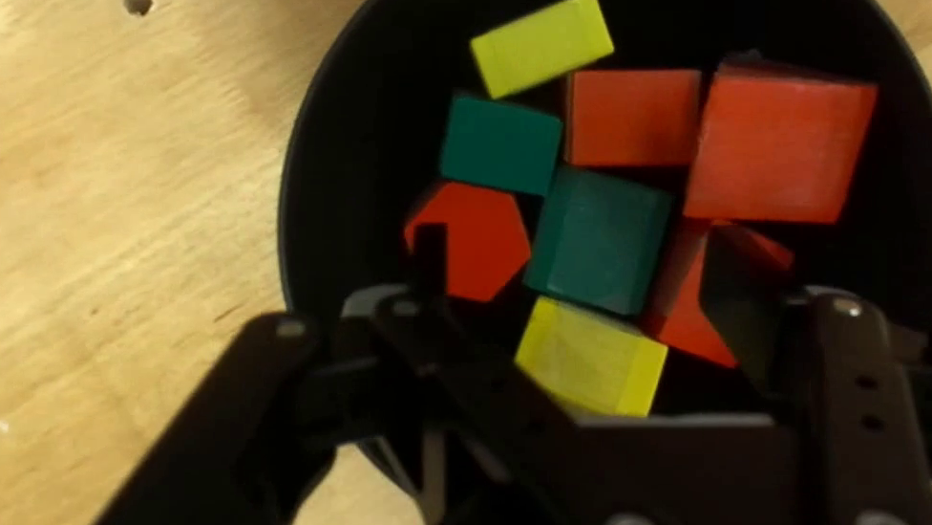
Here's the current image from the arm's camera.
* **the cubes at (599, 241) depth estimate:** 211 millimetres.
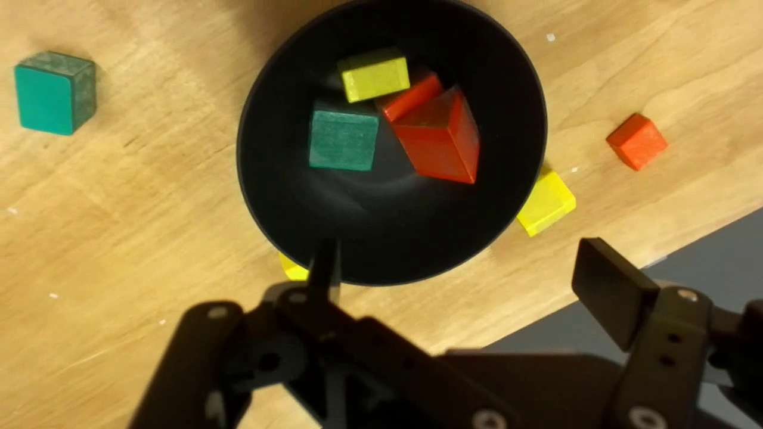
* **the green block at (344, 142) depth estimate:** 265 millimetres.
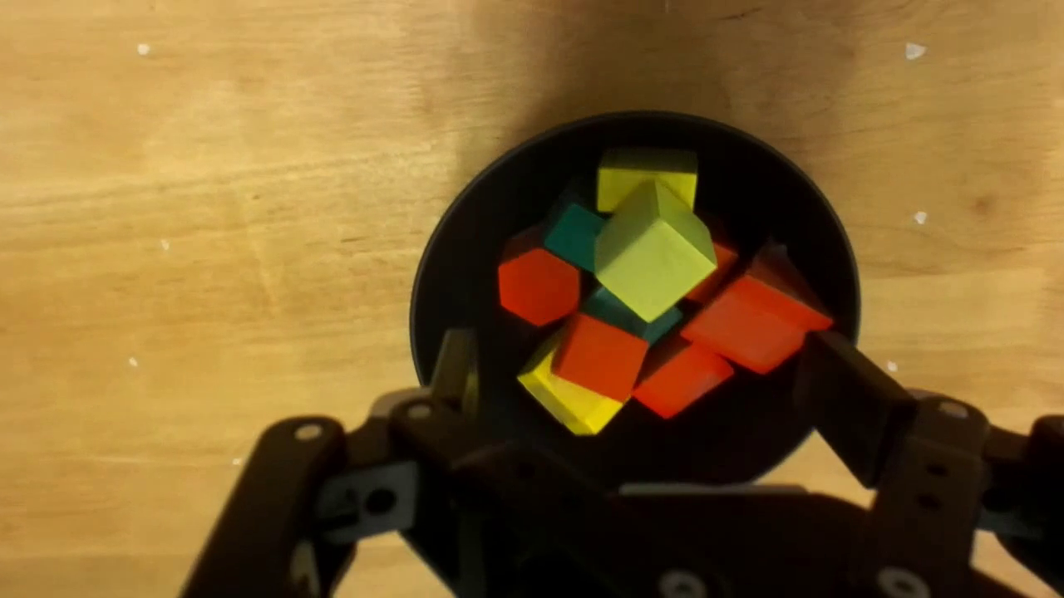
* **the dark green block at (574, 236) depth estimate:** 246 millimetres.
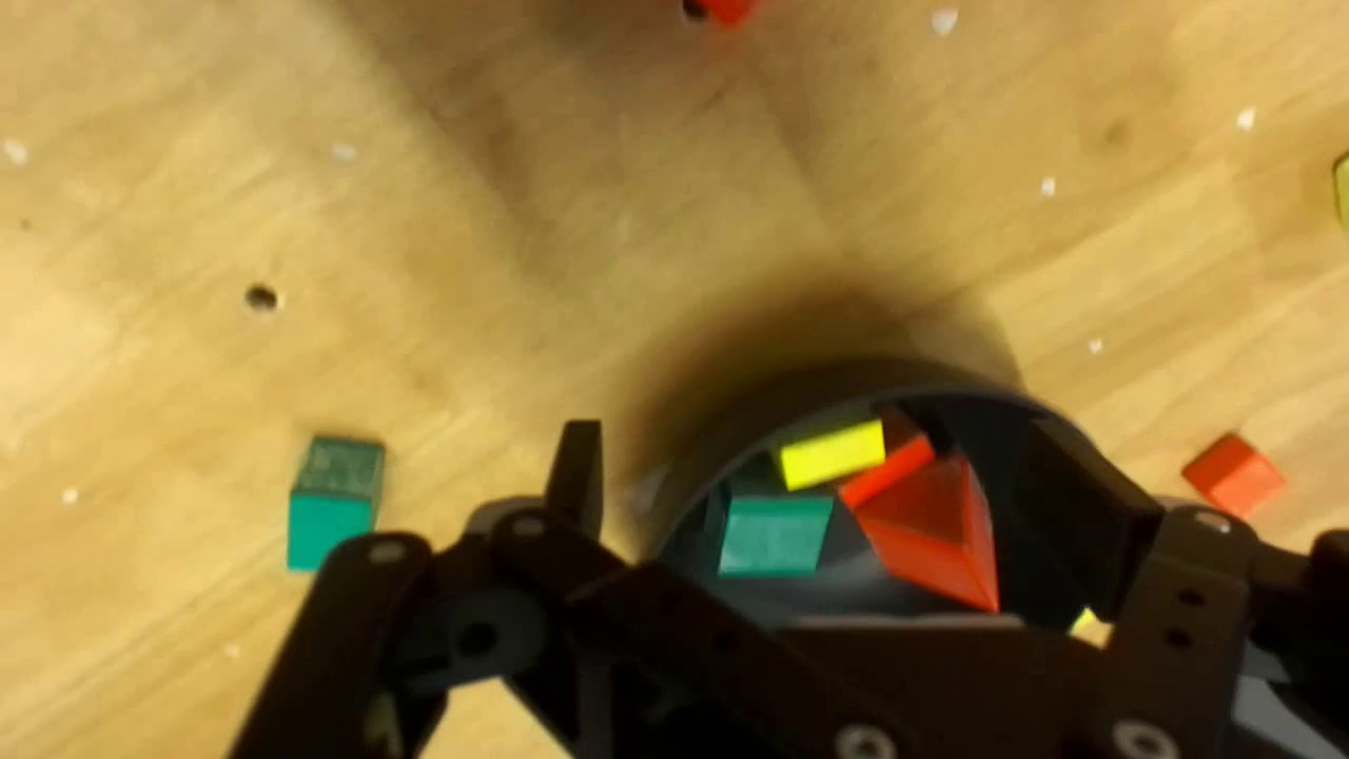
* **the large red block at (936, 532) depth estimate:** 268 millimetres.
